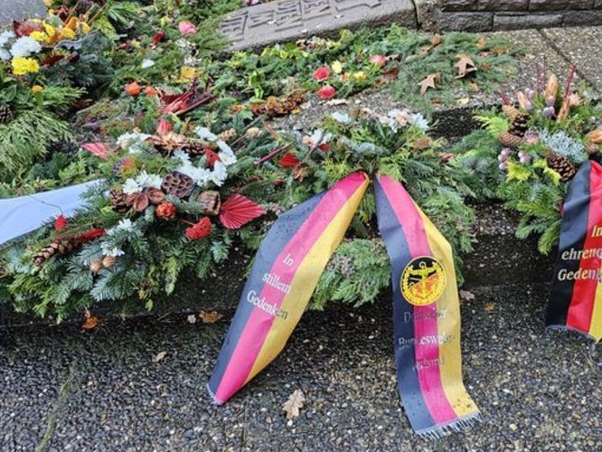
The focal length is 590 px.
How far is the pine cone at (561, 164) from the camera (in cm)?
232.4
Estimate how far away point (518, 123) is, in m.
2.518
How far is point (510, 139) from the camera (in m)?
2.463
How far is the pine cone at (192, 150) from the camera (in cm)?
239.1
